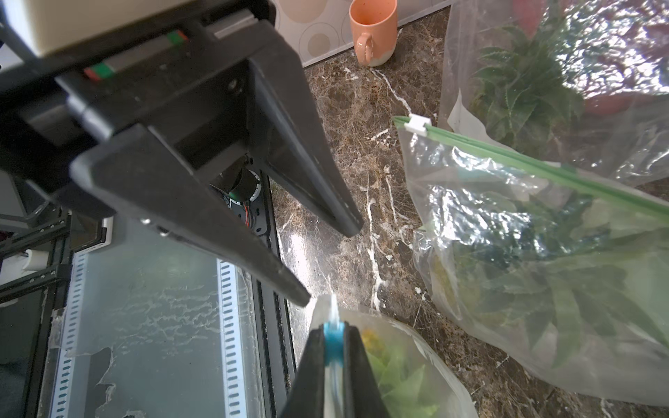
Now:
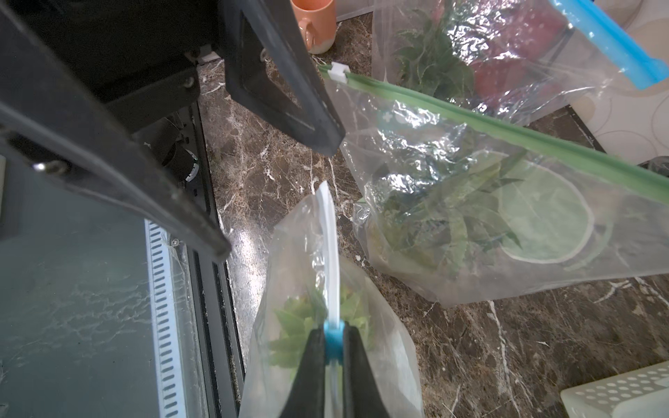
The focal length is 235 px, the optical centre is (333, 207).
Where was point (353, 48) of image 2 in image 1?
[415, 56]
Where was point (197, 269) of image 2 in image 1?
[258, 285]
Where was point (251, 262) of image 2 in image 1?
[307, 284]
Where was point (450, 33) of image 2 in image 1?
[559, 59]
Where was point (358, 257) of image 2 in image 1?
[417, 289]
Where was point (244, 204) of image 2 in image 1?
[301, 225]
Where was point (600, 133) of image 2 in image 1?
out of view
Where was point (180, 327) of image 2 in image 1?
[243, 340]
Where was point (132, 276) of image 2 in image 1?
[205, 286]
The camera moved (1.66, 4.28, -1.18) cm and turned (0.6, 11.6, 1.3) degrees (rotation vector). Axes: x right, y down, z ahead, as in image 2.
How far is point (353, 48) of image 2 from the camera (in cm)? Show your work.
Match in image 1: (415, 56)
Lens distortion: small, but non-square pixels can throw off triangulation
Depth ≈ 53.3 cm
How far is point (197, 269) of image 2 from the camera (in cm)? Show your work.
Match in image 1: (258, 285)
Lens distortion: small
With the camera's turn undone = (258, 285) rotated by (-0.6, -11.6, -1.3) degrees = (203, 297)
Parallax in y = 297 − 269 = 28 px
Pixels from centre = 297 − 207 = 90 px
Depth = (focal length × move down − pixels from centre × move ahead) / parallax = (235 × 4.28 − 90 × (-1.18)) / 28 = (1005.8 − (-106.2)) / 28 = 1112 / 28 = 39.7 cm
